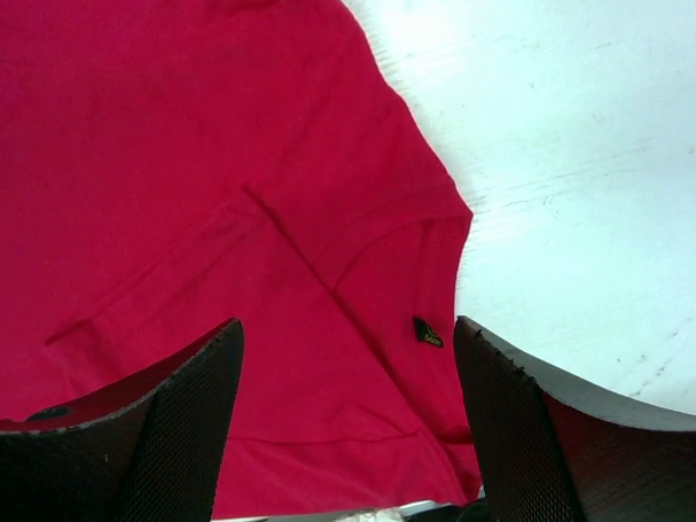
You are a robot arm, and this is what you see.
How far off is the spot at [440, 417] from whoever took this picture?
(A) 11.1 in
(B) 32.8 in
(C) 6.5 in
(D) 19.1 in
A

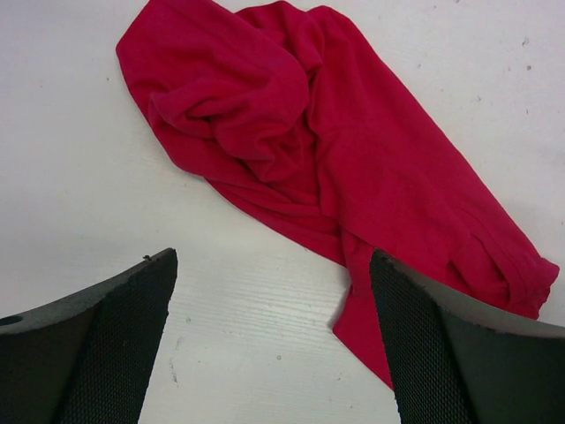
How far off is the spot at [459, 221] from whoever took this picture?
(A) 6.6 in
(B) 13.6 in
B

